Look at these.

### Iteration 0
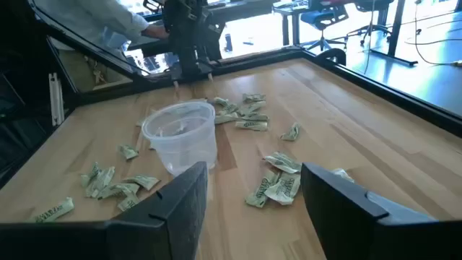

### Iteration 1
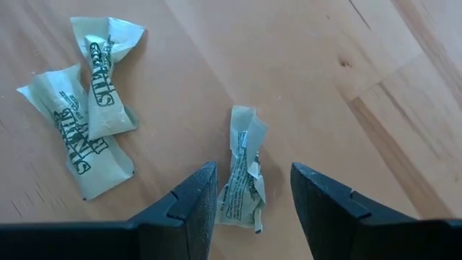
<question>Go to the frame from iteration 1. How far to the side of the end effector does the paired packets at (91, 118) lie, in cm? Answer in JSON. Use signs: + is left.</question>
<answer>{"left_cm": 8}</answer>
